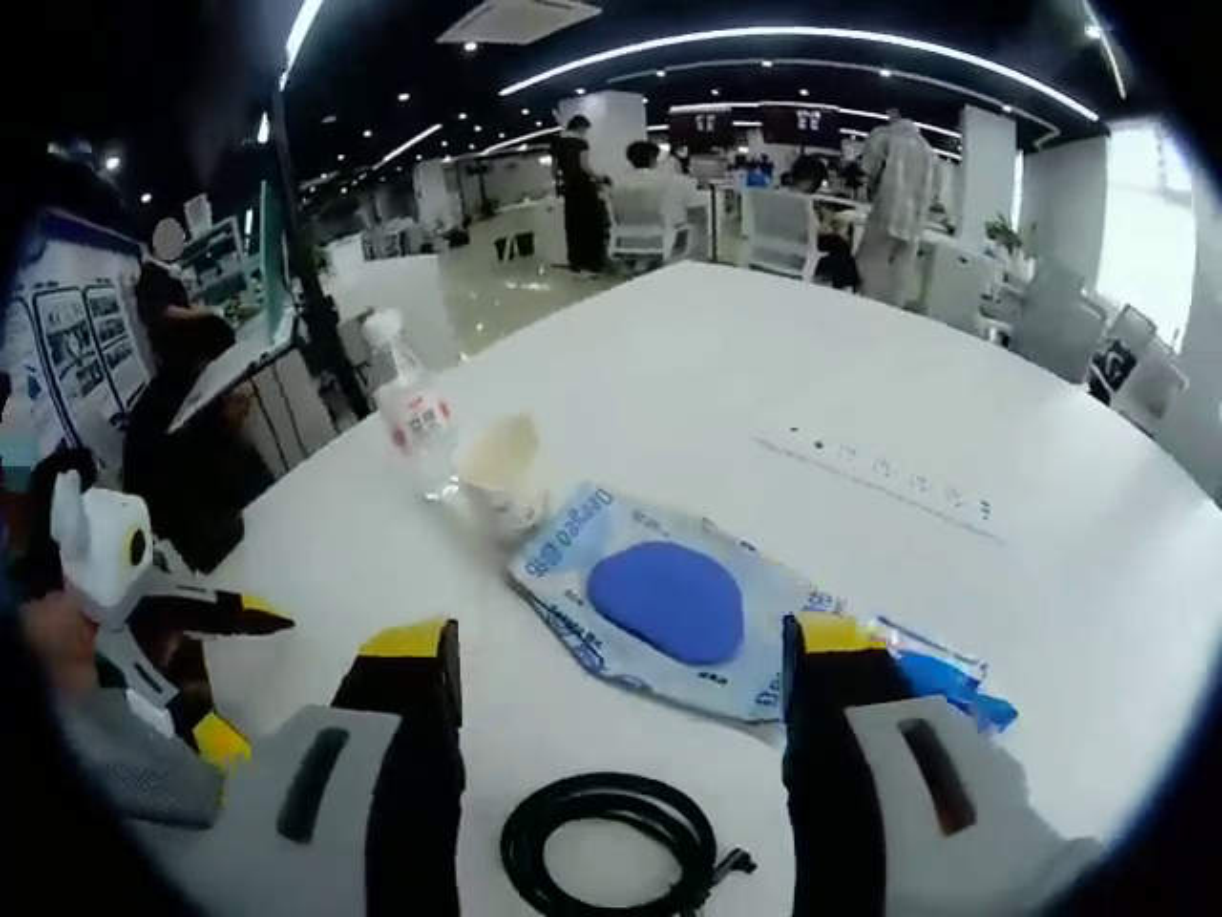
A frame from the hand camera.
- From the image, estimate how long the cup really is.
- Roughly 3.3 inches
- Give me the depth of the cup.
- Roughly 10.2 inches
